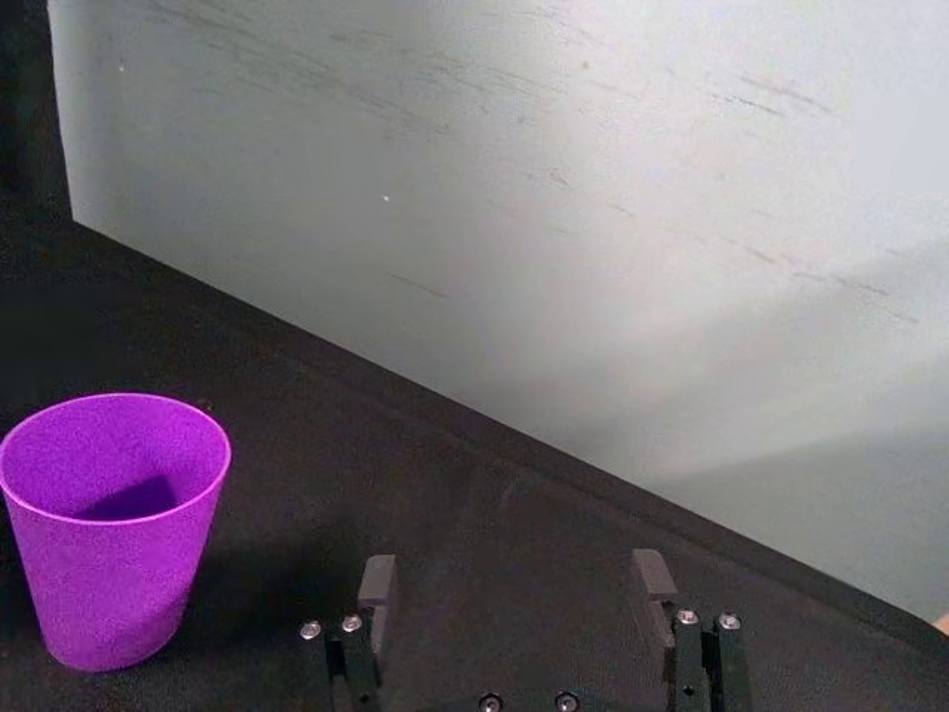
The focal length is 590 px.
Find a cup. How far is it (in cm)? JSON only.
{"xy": [113, 475], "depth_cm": 21.2}
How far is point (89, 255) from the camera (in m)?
0.448
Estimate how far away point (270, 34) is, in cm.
68.2
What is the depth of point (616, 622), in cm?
30.1
